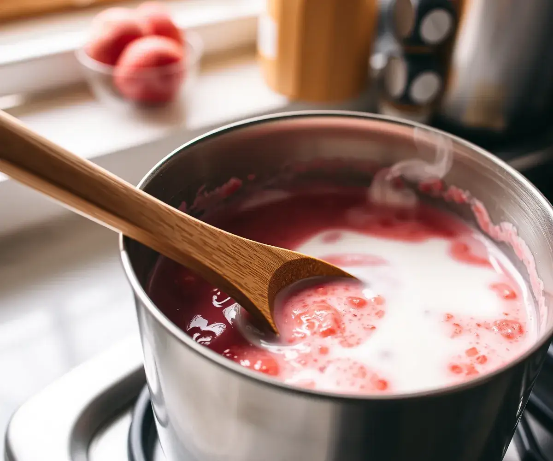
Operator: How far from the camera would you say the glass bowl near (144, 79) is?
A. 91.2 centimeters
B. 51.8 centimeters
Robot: A
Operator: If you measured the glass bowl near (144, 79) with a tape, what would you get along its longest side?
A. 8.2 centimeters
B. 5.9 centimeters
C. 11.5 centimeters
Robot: C
